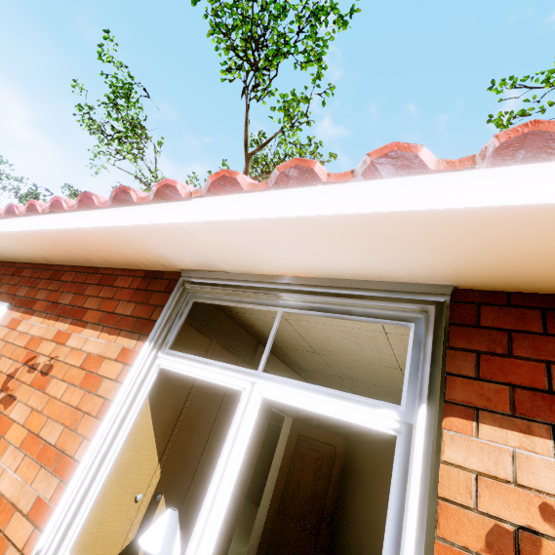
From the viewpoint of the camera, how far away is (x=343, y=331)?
298 cm

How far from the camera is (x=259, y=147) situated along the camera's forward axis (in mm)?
11221

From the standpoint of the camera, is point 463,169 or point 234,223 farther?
point 234,223

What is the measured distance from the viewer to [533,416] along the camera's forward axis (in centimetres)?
124

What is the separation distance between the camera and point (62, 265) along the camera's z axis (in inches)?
147

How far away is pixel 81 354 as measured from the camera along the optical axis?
2680 millimetres

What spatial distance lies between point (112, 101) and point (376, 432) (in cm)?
1490

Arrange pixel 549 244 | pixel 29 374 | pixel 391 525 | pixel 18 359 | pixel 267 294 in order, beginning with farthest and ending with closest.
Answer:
pixel 18 359 → pixel 29 374 → pixel 267 294 → pixel 391 525 → pixel 549 244

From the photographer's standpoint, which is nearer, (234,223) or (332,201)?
(332,201)

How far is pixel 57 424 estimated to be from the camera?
2356 millimetres

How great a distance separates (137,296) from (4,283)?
2682 millimetres

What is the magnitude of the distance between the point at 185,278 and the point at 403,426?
1895mm

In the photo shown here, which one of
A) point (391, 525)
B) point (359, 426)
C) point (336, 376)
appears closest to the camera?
point (391, 525)

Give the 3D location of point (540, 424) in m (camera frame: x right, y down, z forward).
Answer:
(1.04, 0.58, 1.22)

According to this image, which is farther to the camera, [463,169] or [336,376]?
[336,376]

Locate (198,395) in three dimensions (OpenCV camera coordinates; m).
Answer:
(-0.72, 1.07, 2.91)

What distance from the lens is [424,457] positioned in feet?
4.33

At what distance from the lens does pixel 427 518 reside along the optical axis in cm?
122

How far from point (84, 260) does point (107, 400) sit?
169cm

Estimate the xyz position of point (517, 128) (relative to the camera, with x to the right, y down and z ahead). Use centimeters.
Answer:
(91, -56, 114)

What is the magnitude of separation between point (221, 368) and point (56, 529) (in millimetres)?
1263

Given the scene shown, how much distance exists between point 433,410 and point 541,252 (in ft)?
2.63

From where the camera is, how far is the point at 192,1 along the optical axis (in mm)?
7755
